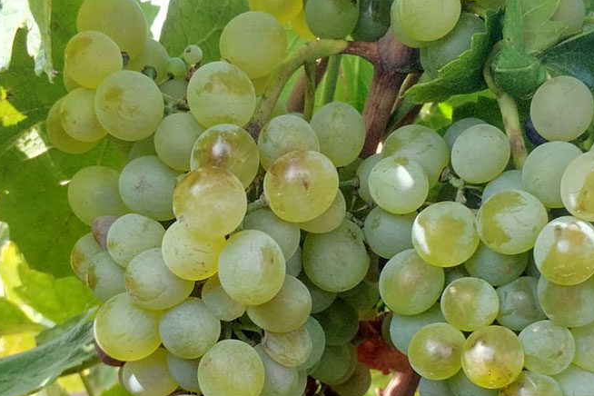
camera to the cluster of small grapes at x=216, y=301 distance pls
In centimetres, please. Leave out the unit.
27.8
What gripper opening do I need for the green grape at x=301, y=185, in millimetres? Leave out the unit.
16
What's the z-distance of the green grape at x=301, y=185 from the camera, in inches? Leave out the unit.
10.5
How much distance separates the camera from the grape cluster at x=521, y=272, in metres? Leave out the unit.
0.283
